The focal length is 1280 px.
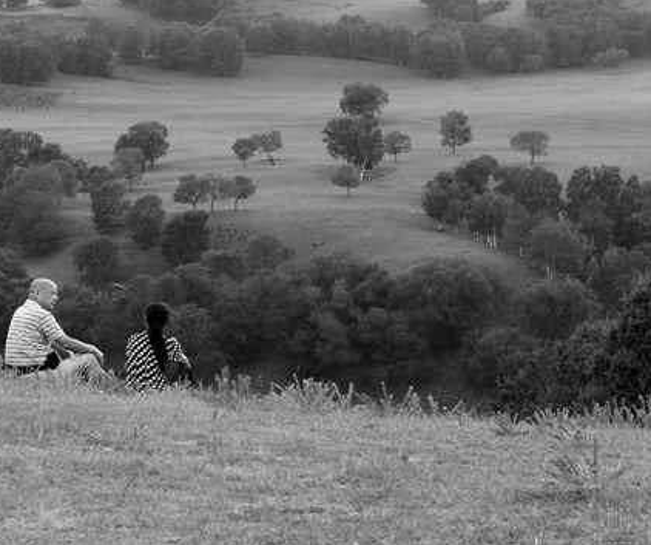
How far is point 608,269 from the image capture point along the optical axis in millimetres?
75913

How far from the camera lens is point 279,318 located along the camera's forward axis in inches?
2742

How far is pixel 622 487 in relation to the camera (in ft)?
20.9

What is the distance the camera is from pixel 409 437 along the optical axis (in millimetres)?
8191

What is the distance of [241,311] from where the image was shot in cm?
6995

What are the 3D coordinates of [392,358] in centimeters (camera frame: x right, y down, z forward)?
(361, 467, 6971)

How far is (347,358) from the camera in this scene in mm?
68848

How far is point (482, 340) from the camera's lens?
223 feet

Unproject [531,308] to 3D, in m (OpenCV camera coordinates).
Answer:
(11.37, 1.98, 72.00)

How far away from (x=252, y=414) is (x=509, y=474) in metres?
2.55

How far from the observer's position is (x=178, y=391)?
10.5m

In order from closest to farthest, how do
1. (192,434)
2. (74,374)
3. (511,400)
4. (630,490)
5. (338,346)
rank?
(630,490) → (192,434) → (74,374) → (511,400) → (338,346)

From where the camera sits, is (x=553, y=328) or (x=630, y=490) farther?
(x=553, y=328)

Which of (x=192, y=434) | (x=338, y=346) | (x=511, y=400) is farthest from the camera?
(x=338, y=346)

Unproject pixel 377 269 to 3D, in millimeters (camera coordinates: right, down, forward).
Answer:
(2932, -170, 73657)

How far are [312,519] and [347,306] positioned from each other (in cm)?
6457

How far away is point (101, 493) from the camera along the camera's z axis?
6085 millimetres

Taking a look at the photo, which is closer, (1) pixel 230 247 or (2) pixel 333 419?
(2) pixel 333 419

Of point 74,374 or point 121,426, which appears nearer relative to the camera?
point 121,426

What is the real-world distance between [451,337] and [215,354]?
13116 mm

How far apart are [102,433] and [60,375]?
3.26 m

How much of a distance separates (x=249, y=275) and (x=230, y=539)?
7003 centimetres

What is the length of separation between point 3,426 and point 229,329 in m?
62.3
